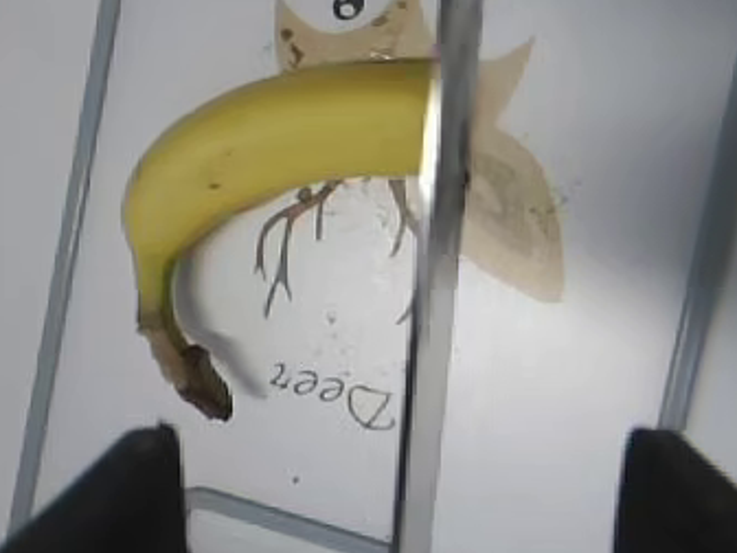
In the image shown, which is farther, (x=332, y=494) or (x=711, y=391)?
(x=332, y=494)

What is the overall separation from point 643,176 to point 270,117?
11.8cm

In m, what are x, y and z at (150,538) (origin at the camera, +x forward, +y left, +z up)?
(0.106, 0.021, -0.025)

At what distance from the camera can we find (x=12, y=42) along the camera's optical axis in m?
0.393

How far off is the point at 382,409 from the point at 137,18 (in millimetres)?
161

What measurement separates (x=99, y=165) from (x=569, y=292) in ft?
0.565

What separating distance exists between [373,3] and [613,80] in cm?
8.2

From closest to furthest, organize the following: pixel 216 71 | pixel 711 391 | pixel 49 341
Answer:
pixel 711 391, pixel 216 71, pixel 49 341

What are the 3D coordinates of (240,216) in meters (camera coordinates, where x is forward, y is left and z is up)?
(0.372, 0.044, 0.021)

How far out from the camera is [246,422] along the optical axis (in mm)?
380

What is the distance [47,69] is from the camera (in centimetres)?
39.0

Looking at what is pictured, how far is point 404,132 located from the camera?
0.323 meters

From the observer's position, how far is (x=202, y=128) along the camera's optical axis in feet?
1.117

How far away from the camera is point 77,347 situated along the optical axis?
0.396 m

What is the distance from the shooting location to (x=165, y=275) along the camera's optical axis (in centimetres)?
36.0

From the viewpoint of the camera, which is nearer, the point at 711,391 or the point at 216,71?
the point at 711,391

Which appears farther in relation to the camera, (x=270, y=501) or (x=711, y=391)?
(x=270, y=501)

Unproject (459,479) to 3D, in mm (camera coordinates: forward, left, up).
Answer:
(362, -30, -67)

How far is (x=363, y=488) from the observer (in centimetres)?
37.1

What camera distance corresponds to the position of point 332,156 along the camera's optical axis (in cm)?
32.9

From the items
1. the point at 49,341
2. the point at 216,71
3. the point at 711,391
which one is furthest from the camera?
the point at 49,341

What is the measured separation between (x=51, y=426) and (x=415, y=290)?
0.149 metres

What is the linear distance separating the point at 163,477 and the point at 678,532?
0.164 feet
